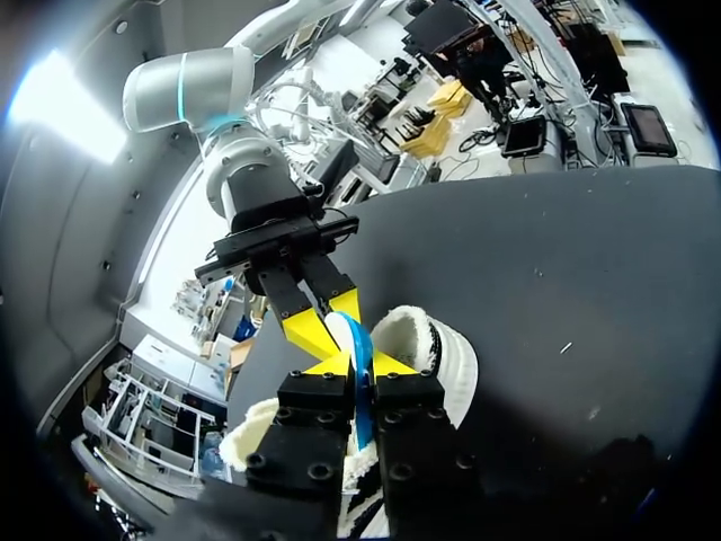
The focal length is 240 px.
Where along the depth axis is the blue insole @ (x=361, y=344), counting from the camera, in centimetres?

10.5 centimeters.

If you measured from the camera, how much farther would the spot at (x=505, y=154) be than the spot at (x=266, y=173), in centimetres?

55.8 centimeters.

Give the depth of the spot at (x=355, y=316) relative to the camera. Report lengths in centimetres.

14.1 centimeters.

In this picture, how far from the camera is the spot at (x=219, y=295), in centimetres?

410.9 centimeters.

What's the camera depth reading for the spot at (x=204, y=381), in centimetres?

297.8 centimeters.

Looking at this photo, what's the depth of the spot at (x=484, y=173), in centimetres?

135.4 centimeters.

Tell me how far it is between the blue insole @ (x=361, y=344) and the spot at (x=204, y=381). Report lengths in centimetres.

434.4 centimeters.

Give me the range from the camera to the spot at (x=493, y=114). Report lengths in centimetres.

125.7 centimeters.

